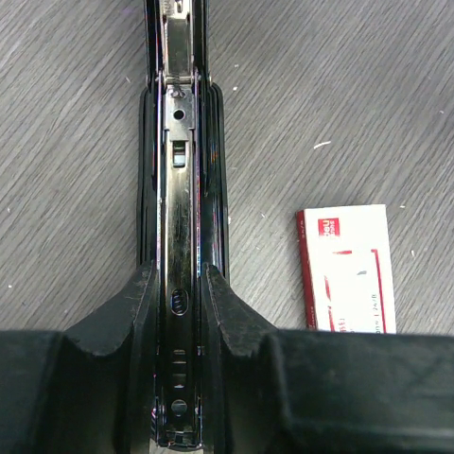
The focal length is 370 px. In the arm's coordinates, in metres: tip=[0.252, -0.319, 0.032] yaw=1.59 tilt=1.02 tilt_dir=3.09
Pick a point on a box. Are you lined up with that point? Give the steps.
Box: pixel (344, 243)
Going straight down, the gripper lands at: (176, 270)
Gap right in the picture: about 0.076 m
Gap up in the picture: about 0.013 m
Picture right, in the arm's axes = (cos(yaw), sin(yaw)) = (cos(1.59), sin(1.59)) = (-0.019, 1.000)
Picture up, in the arm's axes = (-sin(yaw), cos(yaw)) = (-1.000, -0.019)
Move = gap right * picture right + gap up * picture up = 0.076 * (-0.019, 1.000) + 0.013 * (-1.000, -0.019) = (-0.014, 0.076) m
Goal = tip + move = (0.252, -0.319) + (-0.014, 0.076) = (0.238, -0.243) m
Distance to move = sqrt((-0.014)^2 + 0.076^2) = 0.077 m
Lined up (within 0.02 m)? 0.077 >= 0.02, so no
